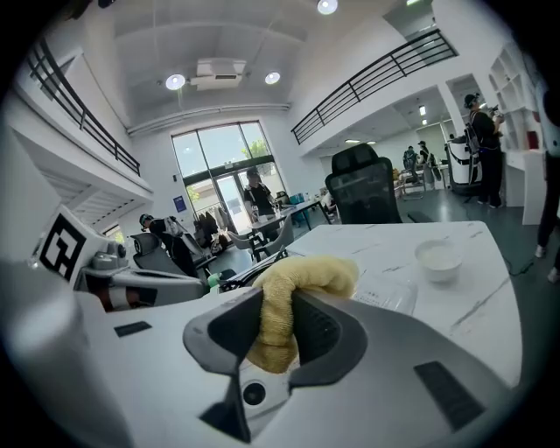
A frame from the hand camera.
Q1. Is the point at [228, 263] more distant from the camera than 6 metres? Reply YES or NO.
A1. NO.

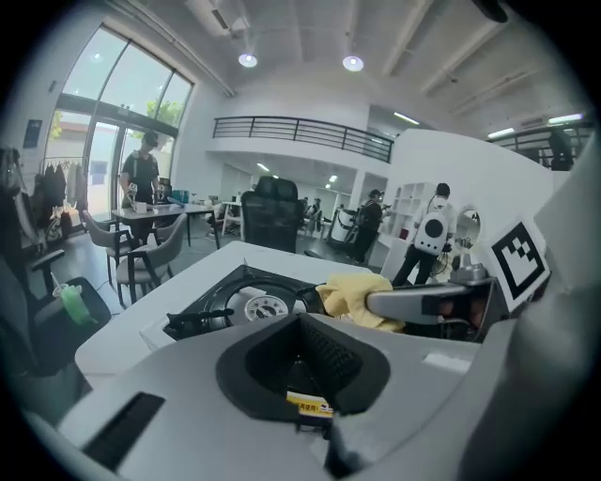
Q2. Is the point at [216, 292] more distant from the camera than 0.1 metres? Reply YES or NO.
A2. YES.

